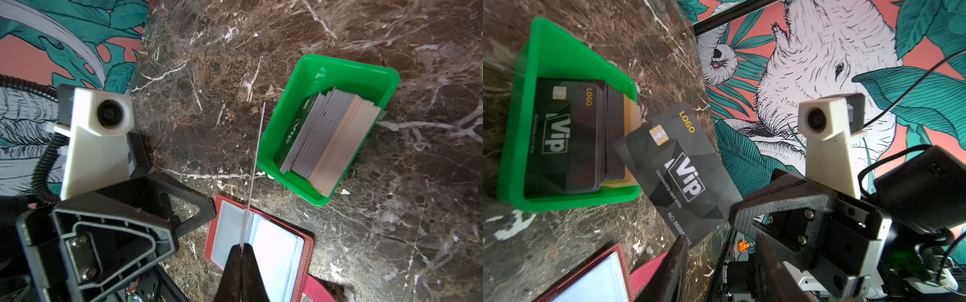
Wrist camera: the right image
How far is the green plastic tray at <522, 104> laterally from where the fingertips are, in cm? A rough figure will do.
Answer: left: 12 cm
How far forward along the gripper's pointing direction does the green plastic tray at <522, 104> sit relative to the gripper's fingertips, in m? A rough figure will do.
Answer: roughly 0.04 m
